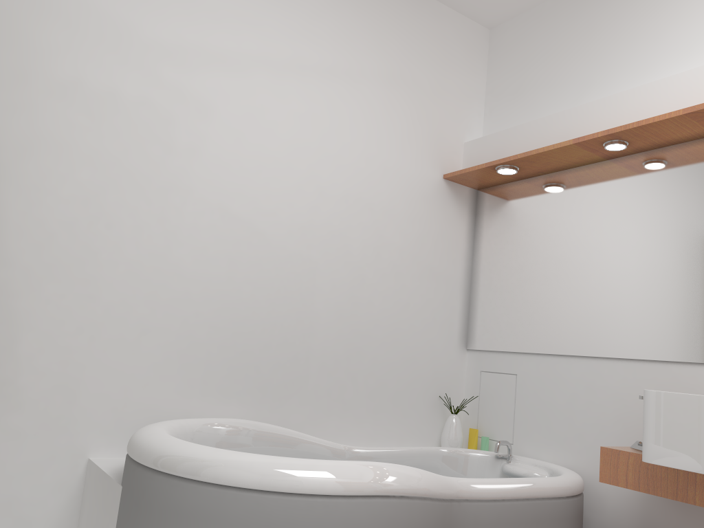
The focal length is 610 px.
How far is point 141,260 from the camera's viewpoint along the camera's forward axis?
232 cm

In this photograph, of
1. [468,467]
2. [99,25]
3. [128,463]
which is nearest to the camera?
[128,463]

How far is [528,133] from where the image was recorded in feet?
9.84

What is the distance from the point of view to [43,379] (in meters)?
2.10

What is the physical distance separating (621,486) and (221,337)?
5.17 feet

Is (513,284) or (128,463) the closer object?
(128,463)

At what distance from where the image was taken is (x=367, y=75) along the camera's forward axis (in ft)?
9.89

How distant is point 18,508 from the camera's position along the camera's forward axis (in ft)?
6.66

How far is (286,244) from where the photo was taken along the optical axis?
2.68 meters

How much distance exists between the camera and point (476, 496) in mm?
2009

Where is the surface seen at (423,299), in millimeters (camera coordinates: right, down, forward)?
(364, 181, 3117)

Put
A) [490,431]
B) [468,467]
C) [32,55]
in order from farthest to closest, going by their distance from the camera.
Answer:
[490,431]
[468,467]
[32,55]

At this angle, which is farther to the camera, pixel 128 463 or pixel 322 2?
pixel 322 2

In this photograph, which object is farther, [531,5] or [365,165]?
[531,5]

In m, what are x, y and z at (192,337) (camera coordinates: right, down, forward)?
(-0.63, 0.29, 2.41)

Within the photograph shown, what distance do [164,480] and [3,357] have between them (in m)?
0.84

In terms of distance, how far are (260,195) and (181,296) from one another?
0.56m

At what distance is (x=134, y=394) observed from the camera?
2269mm

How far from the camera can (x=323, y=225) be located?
2802mm

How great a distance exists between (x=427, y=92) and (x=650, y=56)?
3.51 feet

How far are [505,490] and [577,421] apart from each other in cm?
75

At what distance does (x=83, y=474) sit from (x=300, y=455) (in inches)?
31.1

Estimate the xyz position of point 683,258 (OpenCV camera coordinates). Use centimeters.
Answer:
(131, -2, 240)
